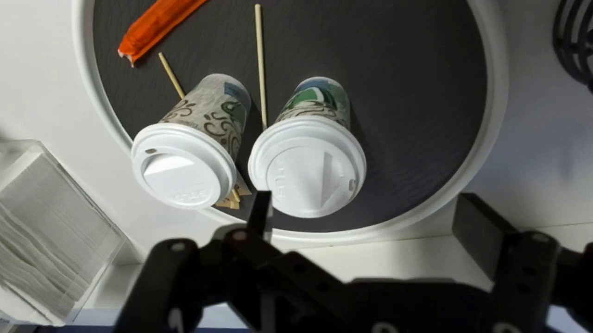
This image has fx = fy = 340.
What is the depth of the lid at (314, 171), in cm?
26.4
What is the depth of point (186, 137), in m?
0.266
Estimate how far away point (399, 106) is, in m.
0.346
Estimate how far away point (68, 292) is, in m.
0.589
